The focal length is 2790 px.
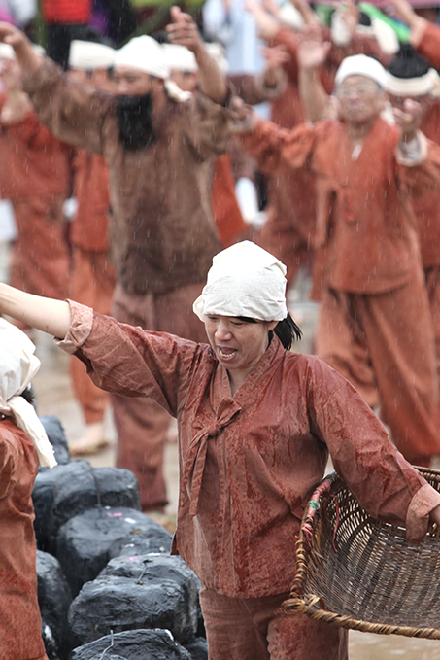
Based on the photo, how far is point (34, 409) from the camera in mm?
6780

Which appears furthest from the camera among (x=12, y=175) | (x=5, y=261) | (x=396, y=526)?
(x=5, y=261)

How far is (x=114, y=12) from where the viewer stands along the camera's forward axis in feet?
77.0

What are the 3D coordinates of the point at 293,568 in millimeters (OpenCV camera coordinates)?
(175, 565, 6633)

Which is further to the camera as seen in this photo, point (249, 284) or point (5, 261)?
point (5, 261)

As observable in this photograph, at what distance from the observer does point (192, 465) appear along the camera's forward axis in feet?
22.0

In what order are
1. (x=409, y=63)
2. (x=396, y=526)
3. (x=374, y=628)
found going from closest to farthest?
(x=374, y=628) < (x=396, y=526) < (x=409, y=63)

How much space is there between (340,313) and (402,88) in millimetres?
1510

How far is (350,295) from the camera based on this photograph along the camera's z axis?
1297 centimetres

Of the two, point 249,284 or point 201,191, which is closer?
point 249,284

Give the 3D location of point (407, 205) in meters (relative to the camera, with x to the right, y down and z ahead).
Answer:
(0.86, -0.57, 12.78)

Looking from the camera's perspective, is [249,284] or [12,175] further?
[12,175]

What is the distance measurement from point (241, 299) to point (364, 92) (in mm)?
6222

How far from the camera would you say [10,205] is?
65.7ft

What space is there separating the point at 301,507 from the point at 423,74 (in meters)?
7.55

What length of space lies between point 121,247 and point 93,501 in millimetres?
3176

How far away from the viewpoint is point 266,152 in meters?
13.0

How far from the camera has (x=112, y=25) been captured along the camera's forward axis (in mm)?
23409

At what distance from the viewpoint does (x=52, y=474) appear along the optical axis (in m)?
9.92

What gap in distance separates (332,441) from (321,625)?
1.42 feet

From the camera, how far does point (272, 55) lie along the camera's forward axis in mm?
14505

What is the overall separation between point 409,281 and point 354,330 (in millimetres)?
391

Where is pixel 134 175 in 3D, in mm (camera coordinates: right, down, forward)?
(-381, -688, 12439)
